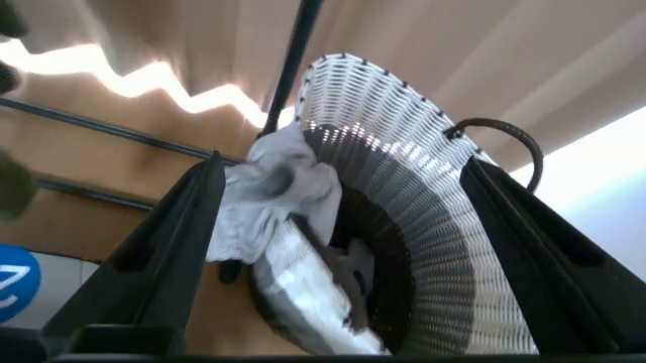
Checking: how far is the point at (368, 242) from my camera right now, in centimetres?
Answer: 81.3
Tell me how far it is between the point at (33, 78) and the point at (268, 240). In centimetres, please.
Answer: 72.0
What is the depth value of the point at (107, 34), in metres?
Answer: 0.713
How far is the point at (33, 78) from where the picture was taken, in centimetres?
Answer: 70.9
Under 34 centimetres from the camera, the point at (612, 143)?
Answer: No
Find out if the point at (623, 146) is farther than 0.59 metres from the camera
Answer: Yes
